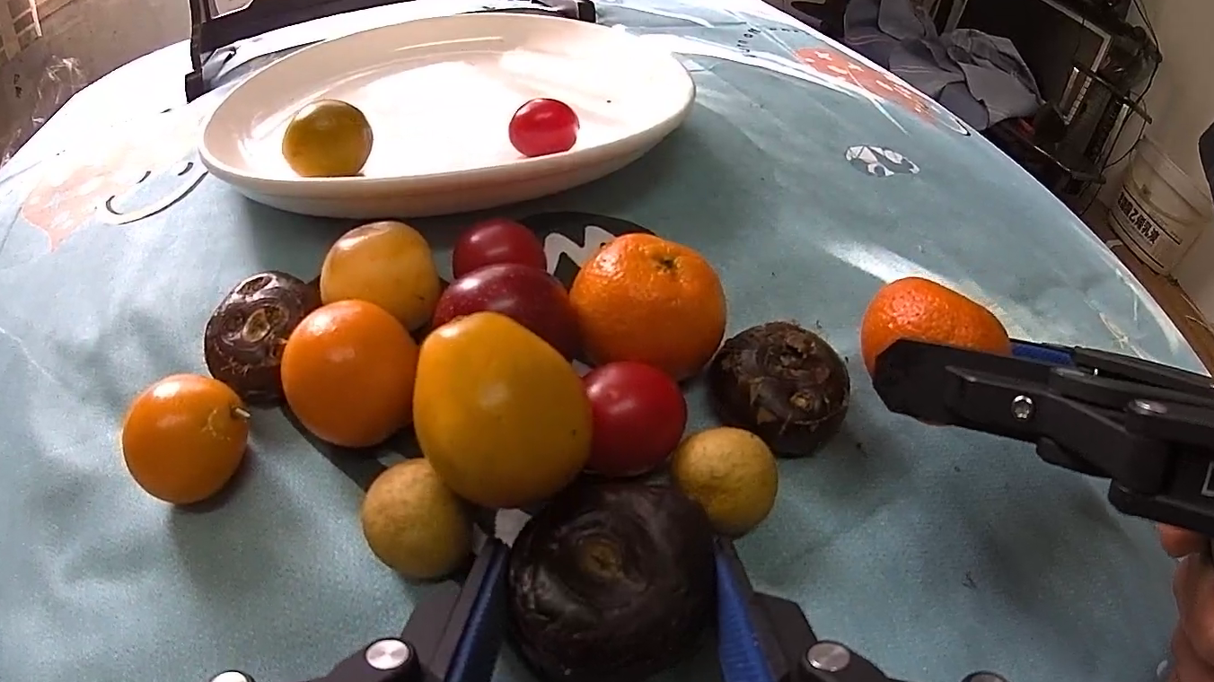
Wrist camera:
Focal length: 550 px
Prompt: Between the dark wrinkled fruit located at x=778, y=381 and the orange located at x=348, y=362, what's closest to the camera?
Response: The orange

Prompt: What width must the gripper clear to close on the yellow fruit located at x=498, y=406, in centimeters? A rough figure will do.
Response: About 3 cm

